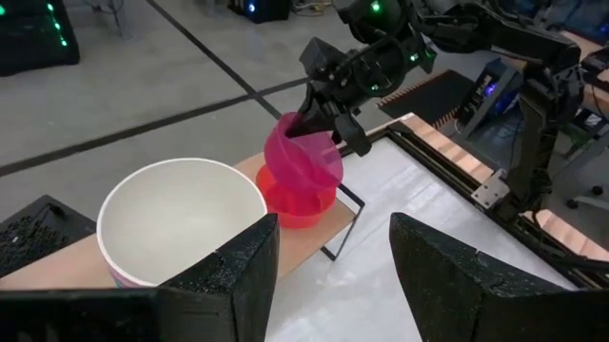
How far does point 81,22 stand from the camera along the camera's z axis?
270.5 cm

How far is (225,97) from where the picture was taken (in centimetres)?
235.7

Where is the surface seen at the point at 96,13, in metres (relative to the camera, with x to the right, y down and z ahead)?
(-1.975, -1.502, 2.850)

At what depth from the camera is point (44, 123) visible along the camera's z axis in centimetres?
181.9

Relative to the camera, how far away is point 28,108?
1874mm

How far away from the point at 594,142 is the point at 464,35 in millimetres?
2786

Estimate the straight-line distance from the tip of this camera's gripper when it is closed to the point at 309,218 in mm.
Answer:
319

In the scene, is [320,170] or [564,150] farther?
[564,150]

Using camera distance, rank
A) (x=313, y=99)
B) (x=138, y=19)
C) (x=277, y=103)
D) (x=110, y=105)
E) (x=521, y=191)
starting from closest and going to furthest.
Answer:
(x=313, y=99)
(x=521, y=191)
(x=110, y=105)
(x=277, y=103)
(x=138, y=19)

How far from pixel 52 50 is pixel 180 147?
4.039 feet

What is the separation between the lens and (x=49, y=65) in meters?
2.156

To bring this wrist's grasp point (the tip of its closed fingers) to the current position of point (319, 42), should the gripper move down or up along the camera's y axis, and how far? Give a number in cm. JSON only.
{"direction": "up", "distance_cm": 17.2}

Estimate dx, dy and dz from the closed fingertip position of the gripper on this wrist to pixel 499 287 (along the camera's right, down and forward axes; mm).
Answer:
(26, 3, -52)

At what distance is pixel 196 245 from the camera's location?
32.3 centimetres

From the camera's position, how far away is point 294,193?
0.416m

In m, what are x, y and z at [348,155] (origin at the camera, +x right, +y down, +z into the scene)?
(0.112, -0.050, 0.837)

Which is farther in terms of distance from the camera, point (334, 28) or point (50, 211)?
point (334, 28)

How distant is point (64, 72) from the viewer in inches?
85.53

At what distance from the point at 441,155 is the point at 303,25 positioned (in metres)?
3.227

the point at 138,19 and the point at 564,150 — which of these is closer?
the point at 564,150

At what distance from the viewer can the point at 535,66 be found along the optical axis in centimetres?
48.0

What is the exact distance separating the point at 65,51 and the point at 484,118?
3.177 m

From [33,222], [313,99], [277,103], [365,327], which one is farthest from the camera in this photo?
[277,103]

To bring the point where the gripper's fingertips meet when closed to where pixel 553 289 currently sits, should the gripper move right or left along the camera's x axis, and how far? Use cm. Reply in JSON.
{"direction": "right", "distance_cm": 3.6}

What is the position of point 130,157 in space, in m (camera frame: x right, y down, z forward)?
(-1.020, -0.096, 1.768)

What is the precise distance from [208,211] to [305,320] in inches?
11.40

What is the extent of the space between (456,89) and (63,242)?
3415 millimetres
